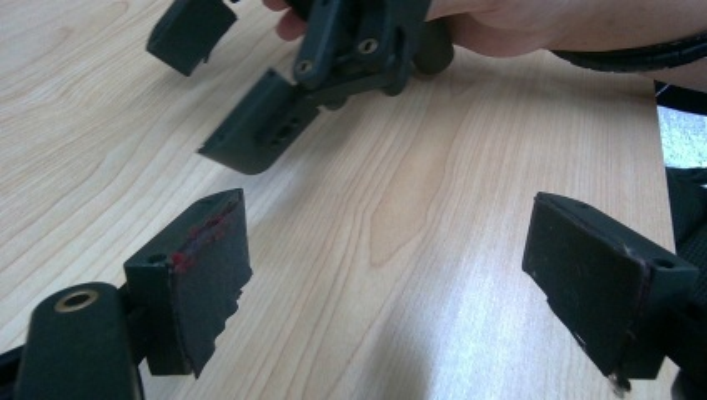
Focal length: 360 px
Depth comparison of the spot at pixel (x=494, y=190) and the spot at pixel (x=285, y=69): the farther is the spot at pixel (x=285, y=69).
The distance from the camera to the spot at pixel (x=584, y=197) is 0.183 m.
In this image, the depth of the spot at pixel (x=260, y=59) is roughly 0.219 m.
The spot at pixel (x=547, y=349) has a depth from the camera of 0.135 m.
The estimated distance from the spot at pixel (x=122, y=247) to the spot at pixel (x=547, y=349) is 0.166 m.
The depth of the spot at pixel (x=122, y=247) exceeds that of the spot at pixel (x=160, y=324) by 0.073 m.
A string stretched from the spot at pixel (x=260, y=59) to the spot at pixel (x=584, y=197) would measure 0.197 m.
